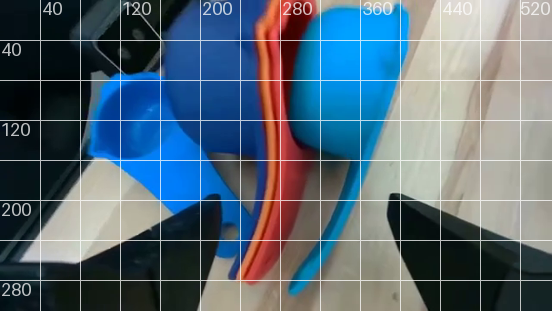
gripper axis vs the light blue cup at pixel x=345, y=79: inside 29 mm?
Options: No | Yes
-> No
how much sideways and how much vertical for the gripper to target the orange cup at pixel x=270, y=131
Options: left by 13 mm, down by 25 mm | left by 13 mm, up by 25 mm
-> left by 13 mm, up by 25 mm
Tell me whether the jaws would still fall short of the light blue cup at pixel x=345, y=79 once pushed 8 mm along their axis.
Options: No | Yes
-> Yes
